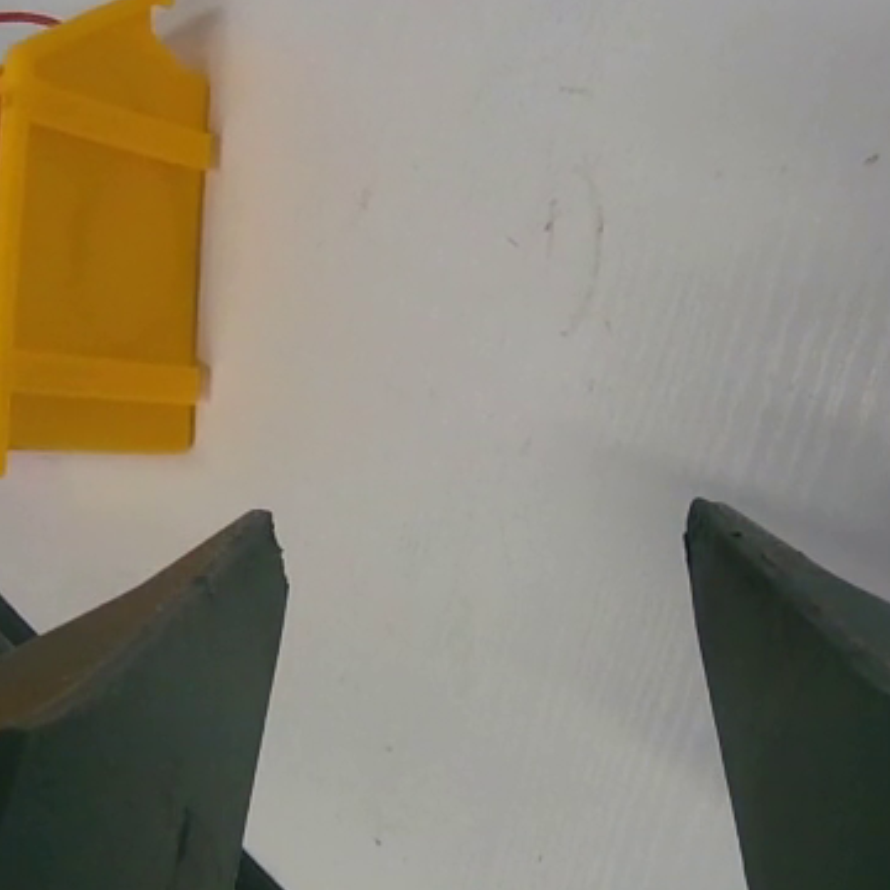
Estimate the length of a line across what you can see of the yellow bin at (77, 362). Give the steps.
Physical size ≈ 13.7 cm
Edges: (37, 448), (51, 30)
Size in pixels = √((51 - 37)² + (448 - 30)²) = 418 px
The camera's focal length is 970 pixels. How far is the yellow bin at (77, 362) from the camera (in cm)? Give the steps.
Distance = focal length · physical size / size in pixels = 970 · 13.7 / 418 = 31.8 cm
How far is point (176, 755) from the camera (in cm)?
9.8
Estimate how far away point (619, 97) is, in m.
0.25
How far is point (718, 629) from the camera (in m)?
0.13
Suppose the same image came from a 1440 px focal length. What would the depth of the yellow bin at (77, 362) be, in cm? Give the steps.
Distance = focal length · physical size / size in pixels = 1440 · 13.7 / 418 = 47.2 cm
